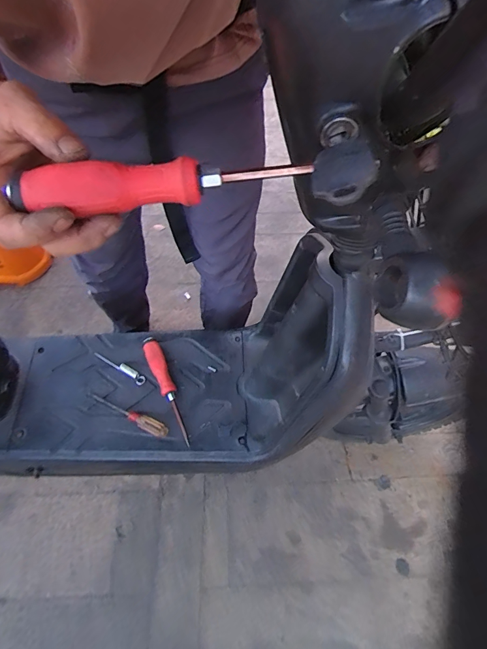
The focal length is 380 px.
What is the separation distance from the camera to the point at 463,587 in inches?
30.22

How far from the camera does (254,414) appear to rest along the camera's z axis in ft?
2.150

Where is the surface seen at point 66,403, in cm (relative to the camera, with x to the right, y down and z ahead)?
(-29.9, 13.4, 64.3)

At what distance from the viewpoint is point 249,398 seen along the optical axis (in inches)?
26.56

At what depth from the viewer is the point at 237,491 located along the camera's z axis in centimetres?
86.7

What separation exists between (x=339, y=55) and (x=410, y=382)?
0.534 m

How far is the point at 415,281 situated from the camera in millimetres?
232

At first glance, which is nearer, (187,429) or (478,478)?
(187,429)

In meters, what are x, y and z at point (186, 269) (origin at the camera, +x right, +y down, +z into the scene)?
(-0.176, -0.170, 1.172)

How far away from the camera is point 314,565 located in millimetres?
796

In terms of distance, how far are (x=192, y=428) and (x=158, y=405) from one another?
71 mm

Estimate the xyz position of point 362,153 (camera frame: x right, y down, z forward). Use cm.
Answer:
(5.9, -8.5, 19.0)

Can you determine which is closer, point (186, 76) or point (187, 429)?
point (186, 76)

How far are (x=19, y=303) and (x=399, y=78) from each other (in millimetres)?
1198

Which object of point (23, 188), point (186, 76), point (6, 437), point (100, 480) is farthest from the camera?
point (100, 480)

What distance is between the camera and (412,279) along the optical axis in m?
0.232

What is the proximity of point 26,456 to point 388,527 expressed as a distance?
0.737 meters

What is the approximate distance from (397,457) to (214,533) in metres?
0.459

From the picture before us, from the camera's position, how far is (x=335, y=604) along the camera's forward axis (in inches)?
30.09

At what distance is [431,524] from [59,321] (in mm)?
1081

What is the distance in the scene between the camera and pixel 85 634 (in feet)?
2.147

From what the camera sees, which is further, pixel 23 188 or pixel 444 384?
pixel 444 384

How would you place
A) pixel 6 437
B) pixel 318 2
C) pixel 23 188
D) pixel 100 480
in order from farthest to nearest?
pixel 100 480 → pixel 6 437 → pixel 23 188 → pixel 318 2
